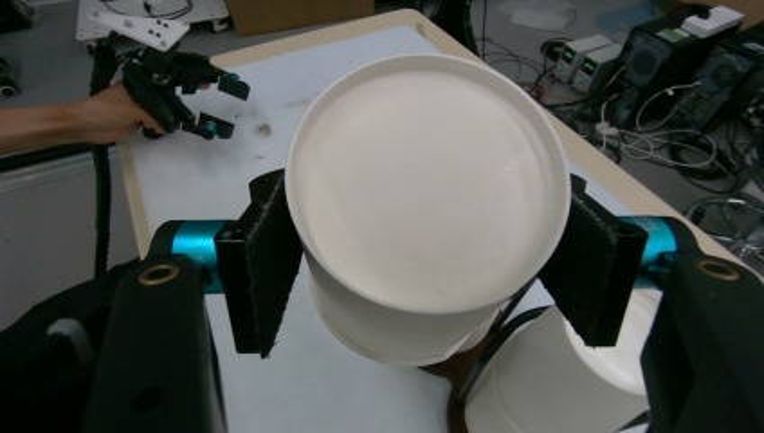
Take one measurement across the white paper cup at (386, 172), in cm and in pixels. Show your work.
Real span ≈ 6.2 cm
Edge pixels: (315, 103), (512, 293)
Apparent span = √((512 − 315)² + (293 − 103)²) = 274 px
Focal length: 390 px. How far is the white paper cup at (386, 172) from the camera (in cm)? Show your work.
Distance from the camera = focal length × real span ÷ apparent span = 390 × 6.2 ÷ 274 = 8.8 cm
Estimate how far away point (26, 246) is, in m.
1.26
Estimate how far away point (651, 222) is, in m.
0.09
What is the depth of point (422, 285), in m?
0.09
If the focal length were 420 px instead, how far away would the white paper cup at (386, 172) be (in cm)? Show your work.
Distance from the camera = focal length × real span ÷ apparent span = 420 × 6.2 ÷ 274 = 9.5 cm
